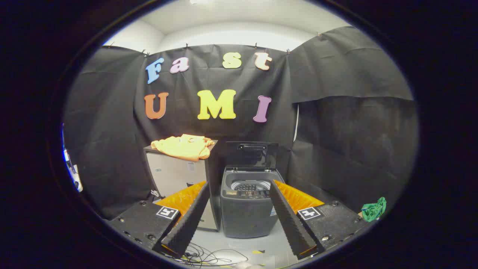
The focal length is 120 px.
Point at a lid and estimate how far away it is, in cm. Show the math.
Pixel: (248, 154)
Edges: (226, 154), (276, 155)
Apparent span = √((276 - 226)² + (155 - 154)²) = 50 px
Actual span ≈ 36.0 cm
Depth = focal length · actual span / apparent span = 120 · 36.0 / 50 = 86.4 cm
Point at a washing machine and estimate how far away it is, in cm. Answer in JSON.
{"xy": [251, 173], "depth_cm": 83.1}
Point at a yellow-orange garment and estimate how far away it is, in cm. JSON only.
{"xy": [186, 148], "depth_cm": 55.3}
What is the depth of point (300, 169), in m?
1.011
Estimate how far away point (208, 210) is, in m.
0.648
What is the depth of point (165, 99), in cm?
98.1
